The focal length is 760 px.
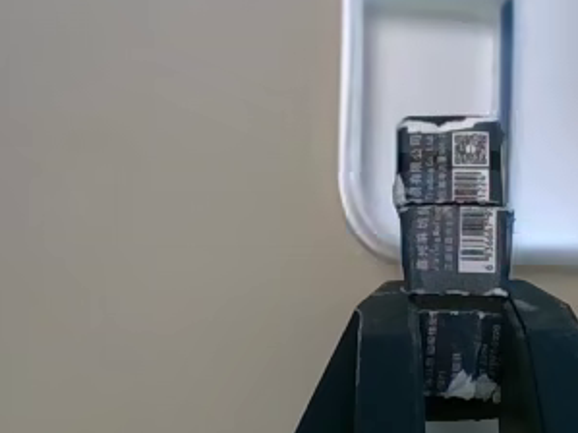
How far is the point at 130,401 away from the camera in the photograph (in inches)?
7.07

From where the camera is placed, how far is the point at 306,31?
0.629ft

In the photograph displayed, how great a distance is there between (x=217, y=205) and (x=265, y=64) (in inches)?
1.44

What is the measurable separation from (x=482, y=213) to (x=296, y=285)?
6.9cm

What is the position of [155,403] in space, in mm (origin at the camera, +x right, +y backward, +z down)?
(-30, -179, 43)

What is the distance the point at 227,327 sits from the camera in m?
0.18

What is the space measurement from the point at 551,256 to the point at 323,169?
0.06m

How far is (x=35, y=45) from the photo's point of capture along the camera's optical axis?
19.0 cm

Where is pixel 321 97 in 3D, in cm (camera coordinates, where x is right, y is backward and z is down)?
(0.8, -18.9, -2.9)

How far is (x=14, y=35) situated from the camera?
0.19 m

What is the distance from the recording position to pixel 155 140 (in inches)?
7.38

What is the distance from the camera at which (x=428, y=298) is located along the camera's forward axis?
0.12m

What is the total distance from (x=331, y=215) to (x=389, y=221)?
1.5 centimetres

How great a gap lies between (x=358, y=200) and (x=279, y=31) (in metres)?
0.05

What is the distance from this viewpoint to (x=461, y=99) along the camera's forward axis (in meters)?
0.18

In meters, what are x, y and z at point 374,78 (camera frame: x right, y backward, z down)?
(0.021, -0.187, -0.034)

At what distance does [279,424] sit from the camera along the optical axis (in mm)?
179

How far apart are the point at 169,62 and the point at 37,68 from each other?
3.0 centimetres
